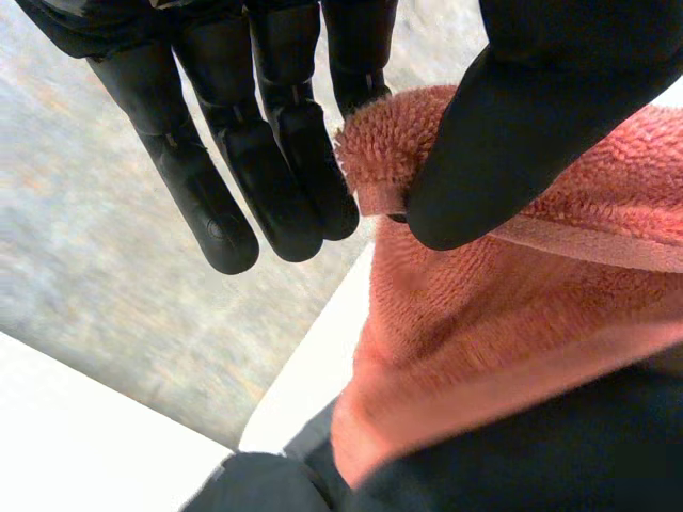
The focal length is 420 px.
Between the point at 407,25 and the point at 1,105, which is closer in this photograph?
the point at 1,105

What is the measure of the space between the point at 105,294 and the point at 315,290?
281 mm

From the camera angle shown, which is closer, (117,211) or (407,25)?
(117,211)

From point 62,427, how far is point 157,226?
25.5 cm

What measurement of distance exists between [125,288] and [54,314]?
3.41 inches

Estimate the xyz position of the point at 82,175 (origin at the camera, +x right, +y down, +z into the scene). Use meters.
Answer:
(-0.324, -0.105, 0.518)

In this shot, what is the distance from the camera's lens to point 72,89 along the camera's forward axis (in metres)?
0.506

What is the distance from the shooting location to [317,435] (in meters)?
0.393

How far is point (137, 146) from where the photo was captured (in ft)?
1.753

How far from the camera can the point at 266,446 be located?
1.673 feet

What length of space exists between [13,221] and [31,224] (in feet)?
0.061

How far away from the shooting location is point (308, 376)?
1.742ft

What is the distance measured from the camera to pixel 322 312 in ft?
2.077

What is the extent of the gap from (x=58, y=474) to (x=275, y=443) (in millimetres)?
217

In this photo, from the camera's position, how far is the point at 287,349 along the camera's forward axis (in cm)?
62.2

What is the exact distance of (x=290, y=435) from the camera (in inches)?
18.55

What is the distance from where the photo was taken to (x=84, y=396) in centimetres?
48.0

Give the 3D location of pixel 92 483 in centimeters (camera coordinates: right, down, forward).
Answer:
(-22.1, 19.8, 36.6)

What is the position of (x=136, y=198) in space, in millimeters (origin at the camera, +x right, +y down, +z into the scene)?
(-267, -79, 539)

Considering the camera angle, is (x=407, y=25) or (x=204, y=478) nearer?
(x=204, y=478)

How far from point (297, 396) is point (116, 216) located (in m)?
0.325
